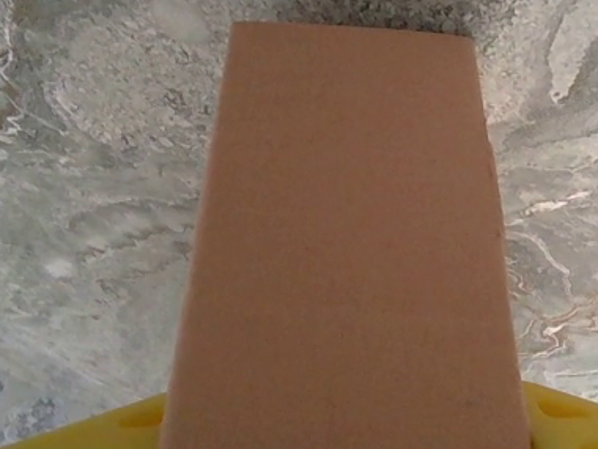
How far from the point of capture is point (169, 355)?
0.37 metres

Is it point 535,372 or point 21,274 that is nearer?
point 535,372

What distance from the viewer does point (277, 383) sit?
72 millimetres

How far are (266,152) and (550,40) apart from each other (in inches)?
2.00

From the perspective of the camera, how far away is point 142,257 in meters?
0.24

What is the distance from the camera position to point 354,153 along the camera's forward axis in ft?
0.28

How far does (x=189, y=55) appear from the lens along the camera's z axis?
13.0 centimetres

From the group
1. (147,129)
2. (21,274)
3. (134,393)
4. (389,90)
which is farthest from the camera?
(134,393)

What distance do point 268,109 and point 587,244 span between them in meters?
0.09

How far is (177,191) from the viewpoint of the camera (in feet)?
0.61

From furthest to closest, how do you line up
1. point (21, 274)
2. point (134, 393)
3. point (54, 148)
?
point (134, 393)
point (21, 274)
point (54, 148)

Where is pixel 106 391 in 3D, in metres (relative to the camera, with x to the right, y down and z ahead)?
(-0.170, 0.147, 0.569)

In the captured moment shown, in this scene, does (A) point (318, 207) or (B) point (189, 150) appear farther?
(B) point (189, 150)

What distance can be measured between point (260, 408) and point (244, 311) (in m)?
0.01

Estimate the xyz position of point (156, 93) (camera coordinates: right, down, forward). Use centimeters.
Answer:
(-3.3, -3.1, 14.6)

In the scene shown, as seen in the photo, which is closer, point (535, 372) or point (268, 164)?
point (268, 164)

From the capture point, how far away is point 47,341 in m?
0.45

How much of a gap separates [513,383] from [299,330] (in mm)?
26

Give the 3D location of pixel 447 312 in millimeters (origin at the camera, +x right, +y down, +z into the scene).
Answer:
(18, 11, 75)

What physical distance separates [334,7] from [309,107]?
2.7 centimetres

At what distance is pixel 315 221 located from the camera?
0.08m

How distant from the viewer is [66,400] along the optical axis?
2.418 ft
